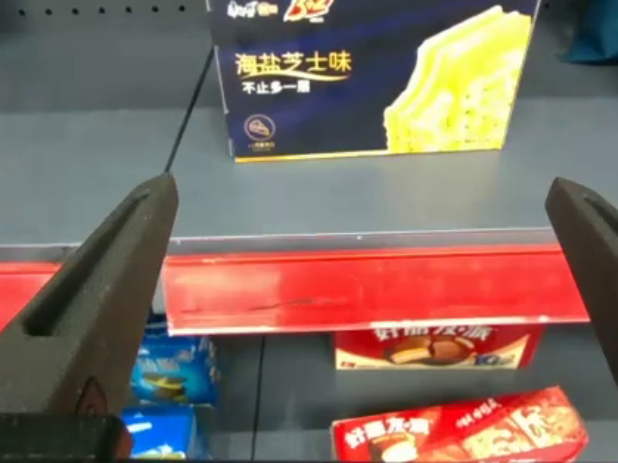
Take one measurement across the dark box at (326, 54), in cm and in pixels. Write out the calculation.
Actual span ≈ 17.6 cm
Edge pixels: (215, 58), (528, 48)
Span in pixels = √((528 − 215)² + (58 − 48)²) = 313 px
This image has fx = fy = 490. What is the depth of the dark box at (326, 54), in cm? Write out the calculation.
Depth = focal length × actual span / span in pixels = 490 × 17.6 / 313 = 27.6 cm
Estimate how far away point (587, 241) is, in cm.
10.7
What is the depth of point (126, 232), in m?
0.10
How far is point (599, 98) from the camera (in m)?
0.36
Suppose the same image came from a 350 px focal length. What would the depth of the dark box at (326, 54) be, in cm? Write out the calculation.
Depth = focal length × actual span / span in pixels = 350 × 17.6 / 313 = 19.7 cm
